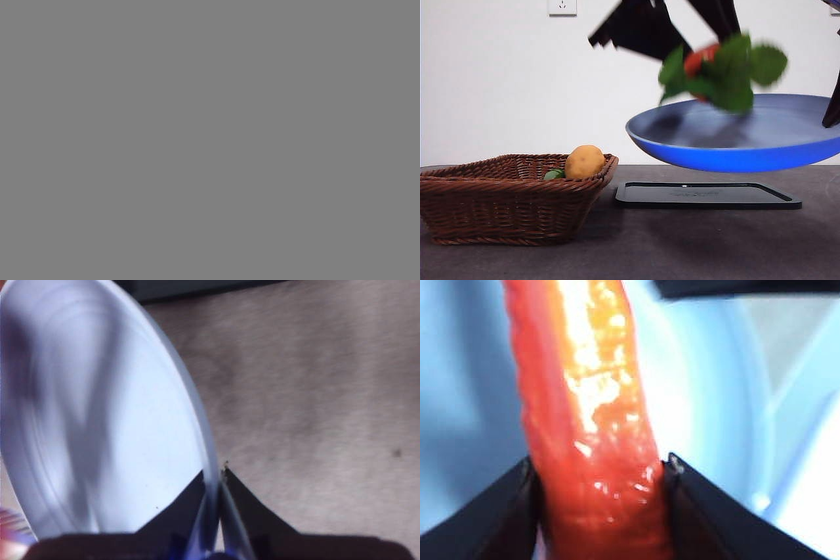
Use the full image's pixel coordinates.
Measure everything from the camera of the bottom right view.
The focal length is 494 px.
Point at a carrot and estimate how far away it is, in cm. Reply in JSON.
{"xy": [572, 370], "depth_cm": 12.6}
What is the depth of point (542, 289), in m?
0.126
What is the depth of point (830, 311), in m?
0.424
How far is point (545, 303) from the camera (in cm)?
12.6
